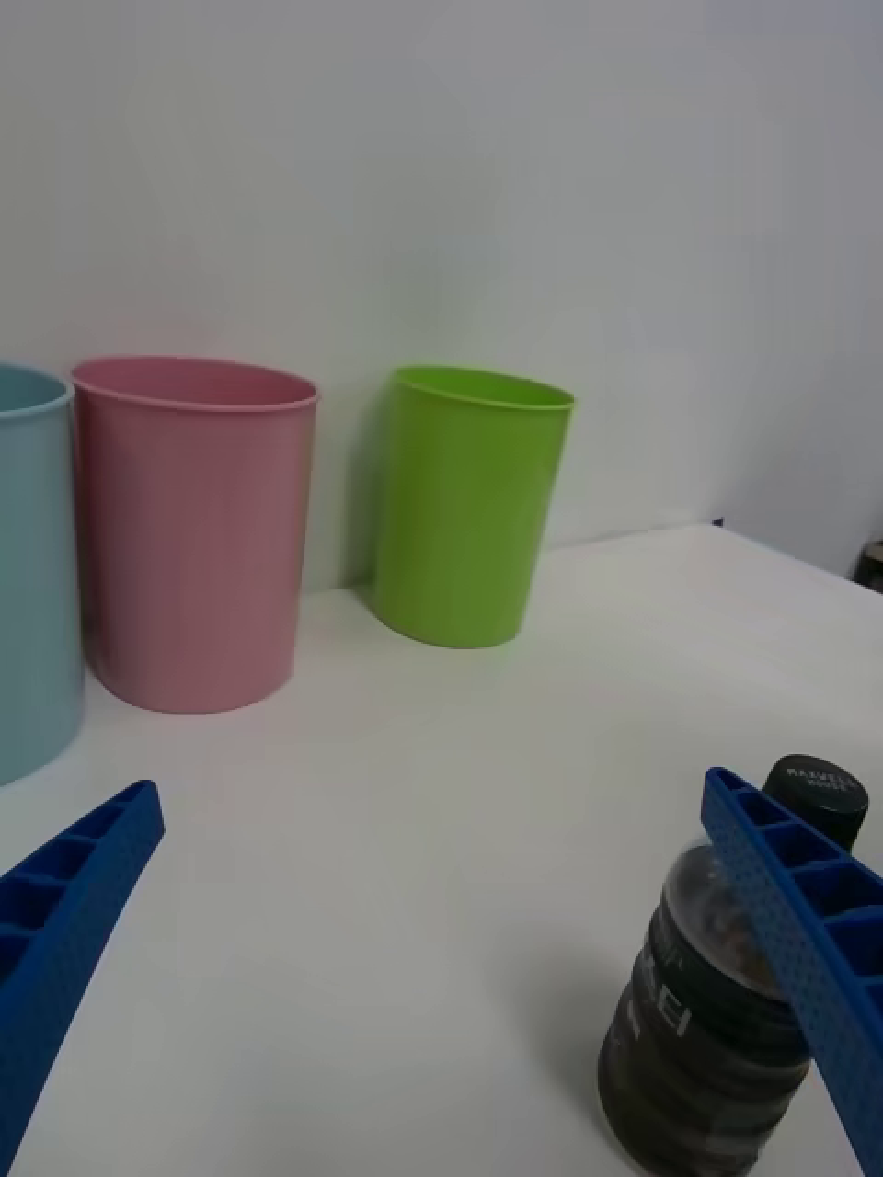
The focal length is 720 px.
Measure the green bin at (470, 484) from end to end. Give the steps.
Actual size ≈ 26.4 cm
Endpoints: (437, 644), (487, 373)
Size in the image = sqrt((487 - 437)^2 + (644 - 373)^2) = 276 px
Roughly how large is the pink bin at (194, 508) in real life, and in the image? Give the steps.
Actual size ≈ 26.3 cm
Endpoints: (175, 709), (196, 359)
Size in the image = sqrt((196 - 175)^2 + (709 - 359)^2) = 351 px
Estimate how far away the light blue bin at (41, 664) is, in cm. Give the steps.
Actual size ≈ 23.9 cm
Endpoints: (41, 374), (41, 764)
Size in the image = 764 - 374 = 390 px
Depth = focal length * actual size / size in the image = 720 * 23.9 / 390 = 44.1 cm
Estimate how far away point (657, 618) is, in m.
0.778
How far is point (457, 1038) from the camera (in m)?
0.330
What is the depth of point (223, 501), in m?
0.451
